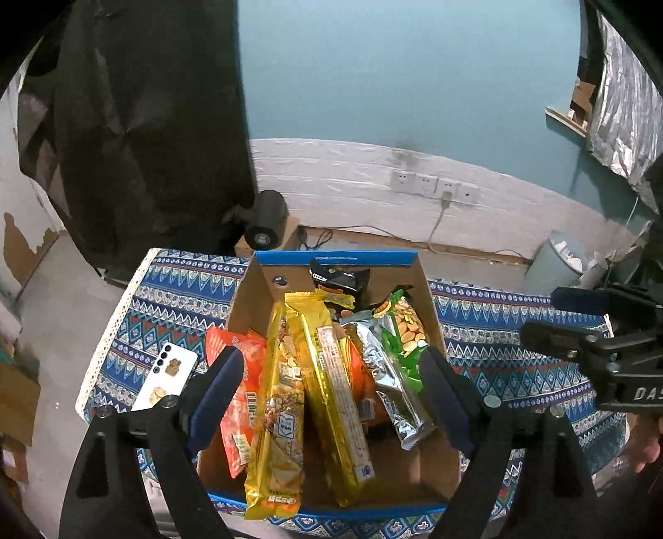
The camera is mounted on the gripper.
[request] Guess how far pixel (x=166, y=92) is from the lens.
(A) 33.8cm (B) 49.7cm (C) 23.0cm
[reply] A
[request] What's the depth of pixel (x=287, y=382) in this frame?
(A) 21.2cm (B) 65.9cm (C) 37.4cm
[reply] A
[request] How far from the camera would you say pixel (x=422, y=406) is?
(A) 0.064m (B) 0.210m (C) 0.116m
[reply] B
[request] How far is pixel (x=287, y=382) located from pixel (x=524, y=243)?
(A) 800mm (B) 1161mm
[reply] B
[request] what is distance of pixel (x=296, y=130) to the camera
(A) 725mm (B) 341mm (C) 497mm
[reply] A
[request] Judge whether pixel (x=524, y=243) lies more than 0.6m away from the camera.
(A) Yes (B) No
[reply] A
